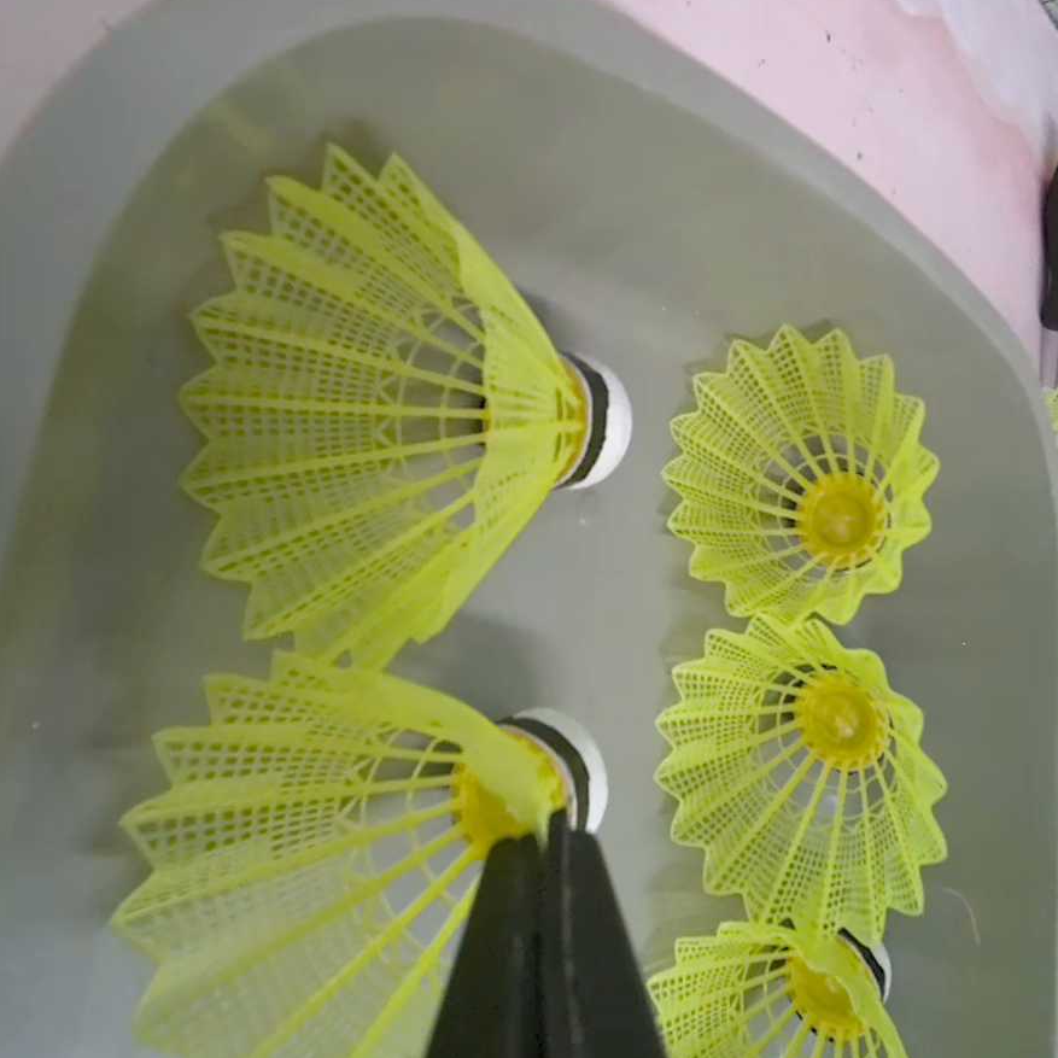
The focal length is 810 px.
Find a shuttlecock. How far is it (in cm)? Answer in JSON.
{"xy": [801, 472], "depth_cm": 19.9}
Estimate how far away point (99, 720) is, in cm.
11.8
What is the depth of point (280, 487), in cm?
12.7
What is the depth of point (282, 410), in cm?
12.6
